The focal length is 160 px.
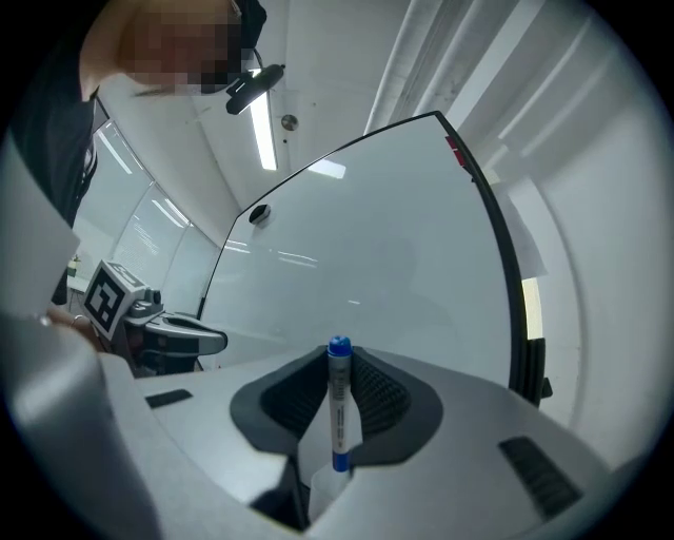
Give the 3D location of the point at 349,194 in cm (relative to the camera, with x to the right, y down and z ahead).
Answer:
(2.4, -17.7, 35.7)

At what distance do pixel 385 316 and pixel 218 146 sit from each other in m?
3.49

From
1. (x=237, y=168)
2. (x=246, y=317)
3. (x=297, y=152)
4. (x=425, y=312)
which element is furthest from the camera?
(x=237, y=168)

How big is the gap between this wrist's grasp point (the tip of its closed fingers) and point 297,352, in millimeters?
209

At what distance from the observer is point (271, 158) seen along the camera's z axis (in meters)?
1.66

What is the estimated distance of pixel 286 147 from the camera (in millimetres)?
1980

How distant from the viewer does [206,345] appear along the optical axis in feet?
0.50

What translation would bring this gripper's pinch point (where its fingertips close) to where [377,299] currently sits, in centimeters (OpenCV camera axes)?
(6.4, -0.9, 12.2)

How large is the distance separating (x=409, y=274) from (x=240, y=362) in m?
0.48

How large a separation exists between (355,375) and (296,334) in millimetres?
222

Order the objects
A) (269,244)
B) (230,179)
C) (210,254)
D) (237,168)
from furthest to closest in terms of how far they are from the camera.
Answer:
(210,254) > (230,179) > (237,168) > (269,244)

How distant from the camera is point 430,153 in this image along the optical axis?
267 mm

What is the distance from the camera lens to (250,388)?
5.3cm

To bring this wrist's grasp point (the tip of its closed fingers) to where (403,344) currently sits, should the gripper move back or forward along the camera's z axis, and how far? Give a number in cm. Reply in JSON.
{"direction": "forward", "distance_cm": 7.8}

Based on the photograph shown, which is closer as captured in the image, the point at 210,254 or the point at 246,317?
the point at 246,317

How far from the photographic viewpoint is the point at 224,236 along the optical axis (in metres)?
3.32

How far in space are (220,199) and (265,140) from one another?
2.27m

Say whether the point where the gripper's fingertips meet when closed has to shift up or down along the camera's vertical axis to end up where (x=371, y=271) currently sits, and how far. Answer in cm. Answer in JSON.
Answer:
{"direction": "up", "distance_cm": 4.9}

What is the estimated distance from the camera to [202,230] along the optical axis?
103.73 inches

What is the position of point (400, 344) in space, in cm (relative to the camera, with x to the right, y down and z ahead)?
(8.0, 9.7, 18.6)

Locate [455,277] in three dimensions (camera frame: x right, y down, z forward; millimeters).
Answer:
(149, 11, 177)

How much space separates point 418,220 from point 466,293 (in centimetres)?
13.2

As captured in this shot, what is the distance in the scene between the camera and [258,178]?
101.73 inches

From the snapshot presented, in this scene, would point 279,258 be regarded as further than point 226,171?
No

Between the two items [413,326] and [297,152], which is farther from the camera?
[297,152]

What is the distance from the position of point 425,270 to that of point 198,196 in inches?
147.49

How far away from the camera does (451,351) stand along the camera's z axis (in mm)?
150
